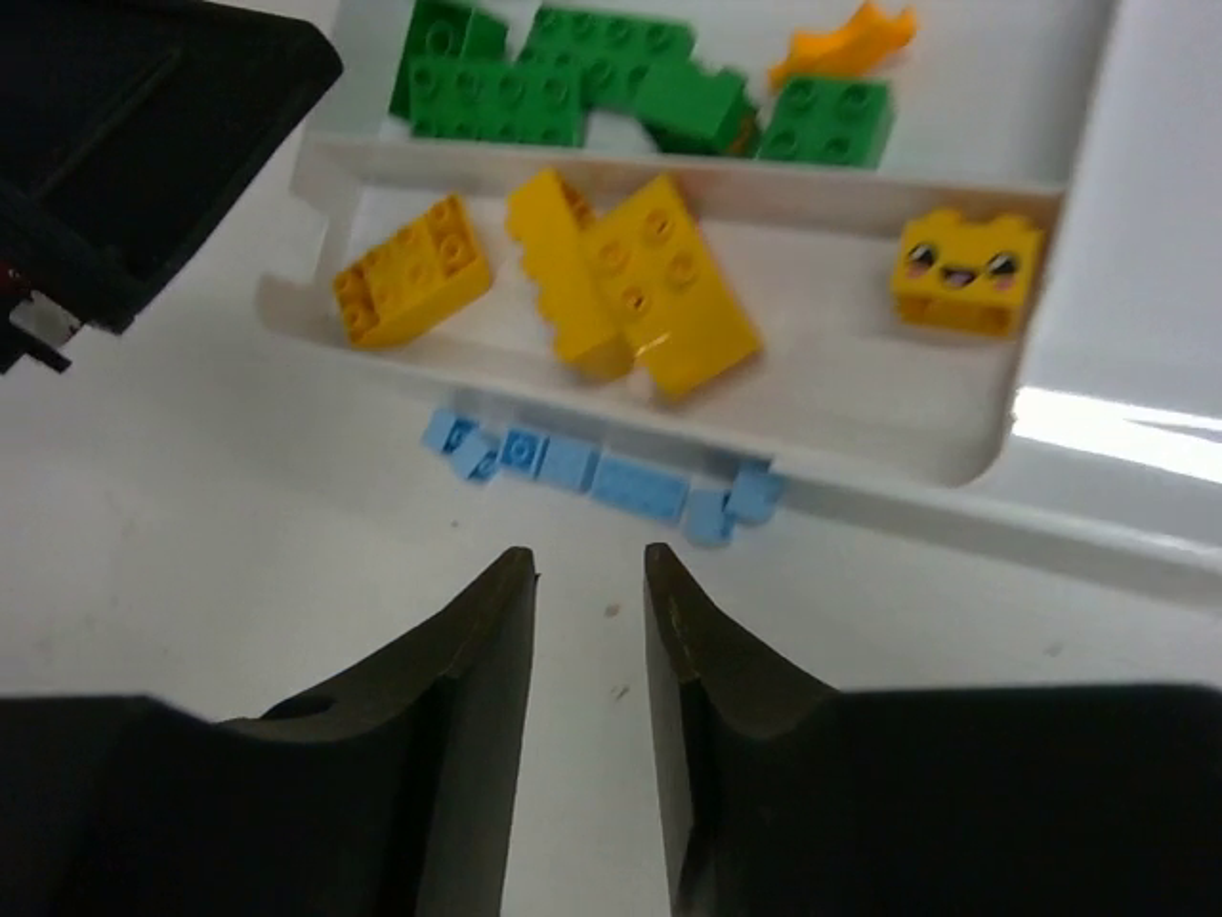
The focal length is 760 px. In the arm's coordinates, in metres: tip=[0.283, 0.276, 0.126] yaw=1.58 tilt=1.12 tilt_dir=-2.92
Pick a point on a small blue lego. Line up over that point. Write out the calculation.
Small blue lego: at (707, 526)
Going straight down, the gripper lands at: (727, 580)
Gap right in the image ≈ -0.003 m
Gap up in the image ≈ 0.016 m
Image right, in the arm's axes = (cos(yaw), sin(yaw)) = (cos(1.58), sin(1.58)) = (-0.009, 1.000)
Image up, in the arm's axes = (-sin(yaw), cos(yaw)) = (-1.000, -0.009)
Move = gap right × image right + gap up × image up = -0.003 × (-0.009, 1.000) + 0.016 × (-1.000, -0.009) = (-0.016, -0.003) m
Goal = tip + move = (0.283, 0.276) + (-0.016, -0.003) = (0.267, 0.273) m
Distance to move = √((-0.016)² + (-0.003)²) = 0.016 m
Lined up to begin with (within 0.02 m)? 0.016 < 0.02, so yes
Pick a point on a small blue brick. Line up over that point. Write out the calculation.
Small blue brick: at (634, 488)
Going straight down, the gripper lands at: (727, 580)
Gap right in the image ≈ -0.029 m
Gap up in the image ≈ 0.031 m
Image right, in the arm's axes = (cos(yaw), sin(yaw)) = (cos(1.58), sin(1.58)) = (-0.009, 1.000)
Image up, in the arm's axes = (-sin(yaw), cos(yaw)) = (-1.000, -0.009)
Move = gap right × image right + gap up × image up = -0.029 × (-0.009, 1.000) + 0.031 × (-1.000, -0.009) = (-0.031, -0.029) m
Goal = tip + move = (0.283, 0.276) + (-0.031, -0.029) = (0.252, 0.247) m
Distance to move = √((-0.031)² + (-0.029)²) = 0.042 m
Lined up to begin with (within 0.02 m)? 0.042 ≥ 0.02, so no
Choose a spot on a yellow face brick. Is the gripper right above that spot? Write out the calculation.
Yellow face brick: at (965, 276)
Going straight down, the gripper lands at: (727, 580)
Gap right in the image ≈ 0.075 m
Gap up in the image ≈ 0.070 m
Image right, in the arm's axes = (cos(yaw), sin(yaw)) = (cos(1.58), sin(1.58)) = (-0.009, 1.000)
Image up, in the arm's axes = (-sin(yaw), cos(yaw)) = (-1.000, -0.009)
Move = gap right × image right + gap up × image up = 0.075 × (-0.009, 1.000) + 0.070 × (-1.000, -0.009) = (-0.071, 0.074) m
Goal = tip + move = (0.283, 0.276) + (-0.071, 0.074) = (0.212, 0.350) m
Distance to move = √((-0.071)² + 0.074²) = 0.103 m
Lined up (within 0.02 m)? 0.103 ≥ 0.02, so no
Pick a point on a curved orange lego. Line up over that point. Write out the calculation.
Curved orange lego: at (854, 48)
Going straight down, the gripper lands at: (727, 580)
Gap right in the image ≈ 0.053 m
Gap up in the image ≈ 0.152 m
Image right, in the arm's axes = (cos(yaw), sin(yaw)) = (cos(1.58), sin(1.58)) = (-0.009, 1.000)
Image up, in the arm's axes = (-sin(yaw), cos(yaw)) = (-1.000, -0.009)
Move = gap right × image right + gap up × image up = 0.053 × (-0.009, 1.000) + 0.152 × (-1.000, -0.009) = (-0.152, 0.052) m
Goal = tip + move = (0.283, 0.276) + (-0.152, 0.052) = (0.131, 0.328) m
Distance to move = √((-0.152)² + 0.052²) = 0.161 m
Lined up to begin with (within 0.02 m)? 0.161 ≥ 0.02, so no
